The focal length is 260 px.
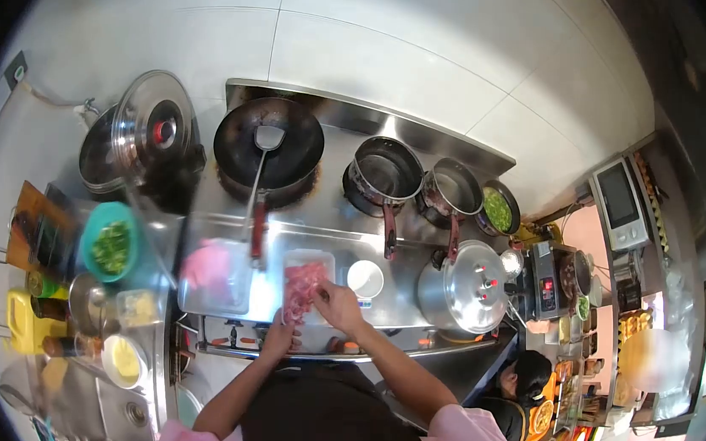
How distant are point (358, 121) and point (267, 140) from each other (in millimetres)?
362

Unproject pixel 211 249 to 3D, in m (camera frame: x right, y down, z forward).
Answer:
(-0.424, 0.080, 0.693)

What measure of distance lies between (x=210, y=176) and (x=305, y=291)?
45.8 centimetres

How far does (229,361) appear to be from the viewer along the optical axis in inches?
44.82

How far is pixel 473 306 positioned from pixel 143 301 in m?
0.980

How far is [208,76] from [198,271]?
2.352 ft

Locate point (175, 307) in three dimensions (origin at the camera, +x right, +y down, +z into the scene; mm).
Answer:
(-531, 246, 608)

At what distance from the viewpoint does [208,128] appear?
92.2 centimetres

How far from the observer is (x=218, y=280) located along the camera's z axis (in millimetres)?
668

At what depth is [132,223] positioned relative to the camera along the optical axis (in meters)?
0.568

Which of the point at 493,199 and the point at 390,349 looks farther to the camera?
the point at 493,199

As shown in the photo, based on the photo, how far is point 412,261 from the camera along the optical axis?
0.887m

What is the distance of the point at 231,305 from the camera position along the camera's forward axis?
660 mm

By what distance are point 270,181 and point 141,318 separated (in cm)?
58.8

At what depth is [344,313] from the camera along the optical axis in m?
0.494

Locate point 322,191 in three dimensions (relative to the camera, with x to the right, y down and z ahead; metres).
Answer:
(-0.099, -0.094, 0.849)

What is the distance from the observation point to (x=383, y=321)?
0.956 meters

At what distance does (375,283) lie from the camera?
770mm

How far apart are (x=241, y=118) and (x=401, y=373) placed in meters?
0.813
